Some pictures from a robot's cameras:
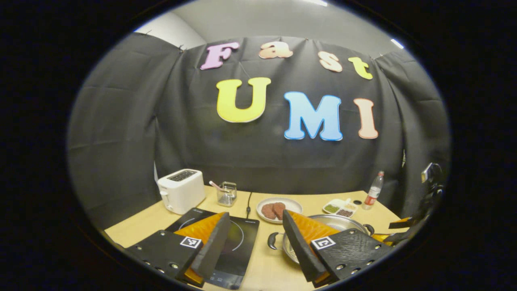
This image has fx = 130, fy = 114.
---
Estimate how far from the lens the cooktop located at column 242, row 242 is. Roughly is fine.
30 centimetres
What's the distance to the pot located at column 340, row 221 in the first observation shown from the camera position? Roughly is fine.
32 centimetres
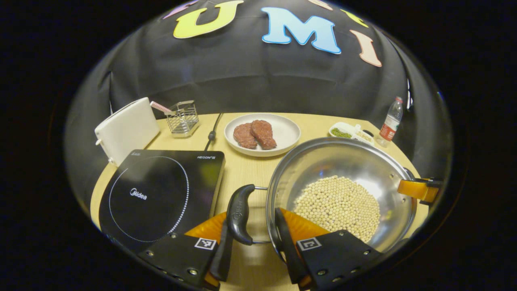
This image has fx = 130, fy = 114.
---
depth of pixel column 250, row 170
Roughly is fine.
29 centimetres
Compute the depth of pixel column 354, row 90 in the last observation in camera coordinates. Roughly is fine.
45 centimetres
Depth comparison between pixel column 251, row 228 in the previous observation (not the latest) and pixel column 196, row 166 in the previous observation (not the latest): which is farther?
pixel column 196, row 166 in the previous observation (not the latest)
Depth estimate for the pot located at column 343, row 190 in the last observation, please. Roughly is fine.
21 centimetres
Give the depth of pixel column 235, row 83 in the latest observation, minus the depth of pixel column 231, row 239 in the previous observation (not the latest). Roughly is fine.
17 centimetres
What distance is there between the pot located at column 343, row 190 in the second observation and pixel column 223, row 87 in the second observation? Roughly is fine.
57 centimetres
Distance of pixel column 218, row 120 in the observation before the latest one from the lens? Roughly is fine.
77 centimetres
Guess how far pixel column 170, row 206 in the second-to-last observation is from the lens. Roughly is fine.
41 centimetres
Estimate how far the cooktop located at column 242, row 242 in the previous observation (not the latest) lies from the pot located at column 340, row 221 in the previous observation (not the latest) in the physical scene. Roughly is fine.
34 centimetres
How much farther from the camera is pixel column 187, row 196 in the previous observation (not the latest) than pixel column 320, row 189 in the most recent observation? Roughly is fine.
26 centimetres
